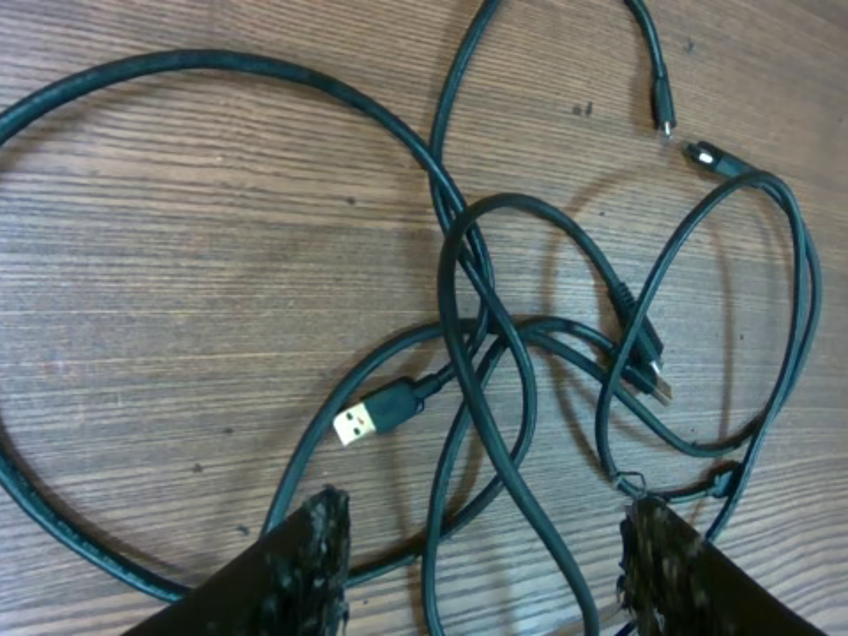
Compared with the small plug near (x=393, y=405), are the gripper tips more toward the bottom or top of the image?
bottom
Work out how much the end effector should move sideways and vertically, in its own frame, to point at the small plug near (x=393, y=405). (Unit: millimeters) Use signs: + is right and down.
[-37, 48]
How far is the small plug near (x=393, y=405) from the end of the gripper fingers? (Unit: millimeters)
119
